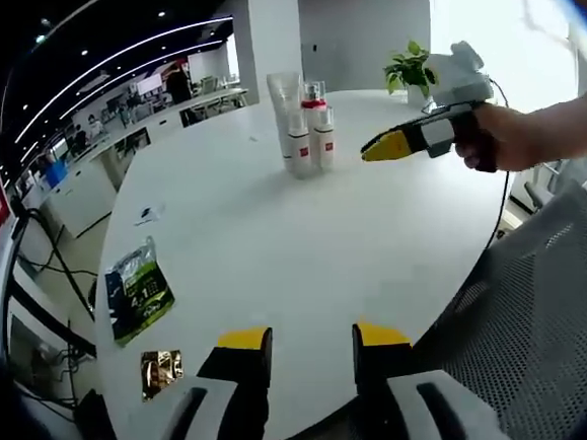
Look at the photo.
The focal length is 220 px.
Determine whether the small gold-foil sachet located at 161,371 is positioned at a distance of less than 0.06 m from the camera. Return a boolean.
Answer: False
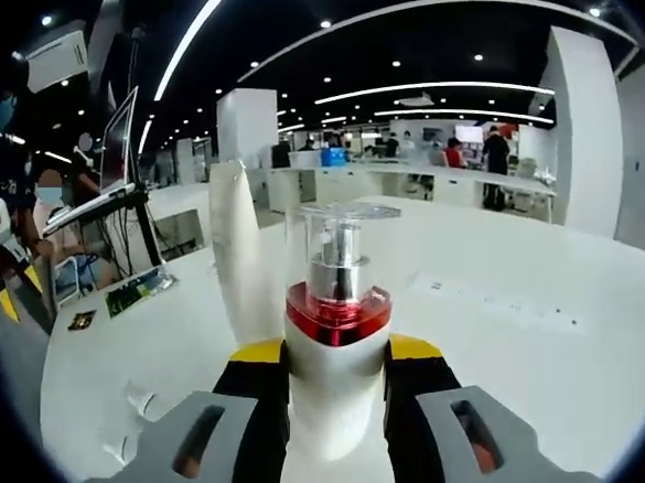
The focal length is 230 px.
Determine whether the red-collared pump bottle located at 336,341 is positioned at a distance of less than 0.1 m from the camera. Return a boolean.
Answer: True
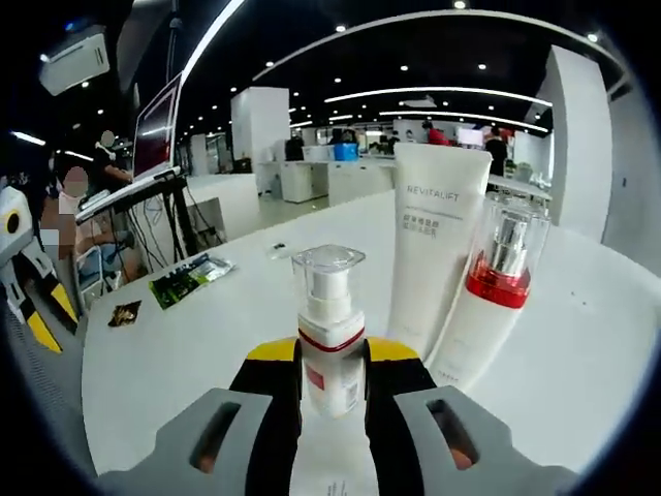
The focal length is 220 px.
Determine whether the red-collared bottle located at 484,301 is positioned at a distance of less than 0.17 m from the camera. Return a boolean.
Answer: True
